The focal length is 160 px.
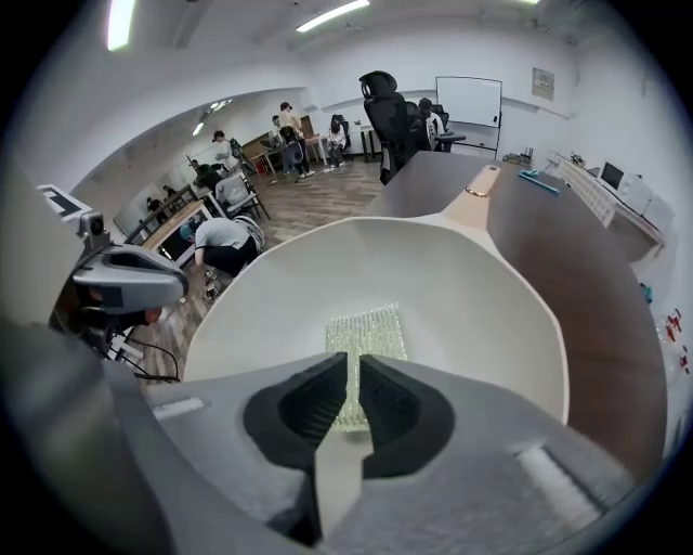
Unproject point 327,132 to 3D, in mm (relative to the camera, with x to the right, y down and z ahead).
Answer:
(-625, -3826, 3661)

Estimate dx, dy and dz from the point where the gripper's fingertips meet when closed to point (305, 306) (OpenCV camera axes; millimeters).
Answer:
(-52, -9, 105)

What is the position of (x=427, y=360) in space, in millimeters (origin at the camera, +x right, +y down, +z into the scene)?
(83, 94, 155)

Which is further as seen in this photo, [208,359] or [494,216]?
[494,216]

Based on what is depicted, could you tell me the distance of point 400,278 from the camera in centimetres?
19.9

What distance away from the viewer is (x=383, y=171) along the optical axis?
1.221 metres

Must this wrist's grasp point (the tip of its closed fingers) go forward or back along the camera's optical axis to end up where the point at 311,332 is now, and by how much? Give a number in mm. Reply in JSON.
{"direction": "forward", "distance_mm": 100}

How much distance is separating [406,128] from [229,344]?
1272 mm

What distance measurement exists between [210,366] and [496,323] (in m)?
0.277

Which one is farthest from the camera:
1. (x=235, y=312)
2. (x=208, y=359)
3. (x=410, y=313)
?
(x=410, y=313)

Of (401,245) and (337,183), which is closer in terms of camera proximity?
(401,245)

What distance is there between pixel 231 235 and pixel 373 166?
10.418 ft

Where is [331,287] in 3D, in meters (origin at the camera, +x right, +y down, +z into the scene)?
(-0.025, 0.020, 0.217)

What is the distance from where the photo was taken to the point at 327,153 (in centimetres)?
376.4

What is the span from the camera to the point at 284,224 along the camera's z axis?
2153 millimetres

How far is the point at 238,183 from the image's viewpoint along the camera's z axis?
5.873 feet

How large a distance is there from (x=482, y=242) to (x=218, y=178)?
303.9 cm

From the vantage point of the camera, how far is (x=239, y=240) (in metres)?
1.393

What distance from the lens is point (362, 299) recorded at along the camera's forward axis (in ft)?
0.714

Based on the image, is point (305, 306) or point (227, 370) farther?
point (305, 306)

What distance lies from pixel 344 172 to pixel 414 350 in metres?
3.764

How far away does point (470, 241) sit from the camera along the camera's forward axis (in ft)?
0.445

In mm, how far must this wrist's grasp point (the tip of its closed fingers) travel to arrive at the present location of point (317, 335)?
106

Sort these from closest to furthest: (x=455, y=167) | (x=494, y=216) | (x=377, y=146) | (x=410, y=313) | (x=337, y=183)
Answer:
(x=410, y=313)
(x=494, y=216)
(x=455, y=167)
(x=337, y=183)
(x=377, y=146)

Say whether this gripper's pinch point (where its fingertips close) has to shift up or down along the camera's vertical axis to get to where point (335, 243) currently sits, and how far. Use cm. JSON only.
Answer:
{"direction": "up", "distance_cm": 9.0}

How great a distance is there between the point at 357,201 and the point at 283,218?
113.5 cm

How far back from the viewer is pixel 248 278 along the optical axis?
17.2 cm
